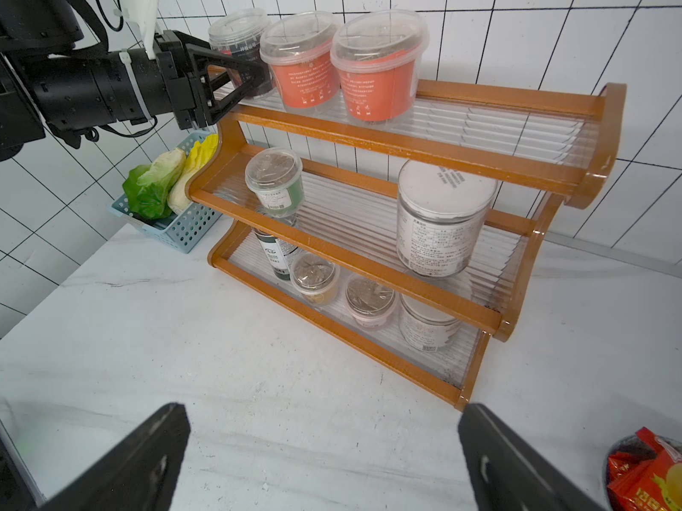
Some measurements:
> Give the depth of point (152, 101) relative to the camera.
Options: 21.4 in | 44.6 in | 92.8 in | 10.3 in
10.3 in
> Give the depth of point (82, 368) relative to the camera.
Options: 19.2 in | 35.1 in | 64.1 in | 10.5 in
19.2 in
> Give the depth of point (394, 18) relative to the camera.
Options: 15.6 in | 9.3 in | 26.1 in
9.3 in
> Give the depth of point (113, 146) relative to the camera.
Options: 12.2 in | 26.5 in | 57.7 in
26.5 in
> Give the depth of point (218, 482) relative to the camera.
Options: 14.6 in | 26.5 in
14.6 in
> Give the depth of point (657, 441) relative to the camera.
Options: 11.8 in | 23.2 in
11.8 in
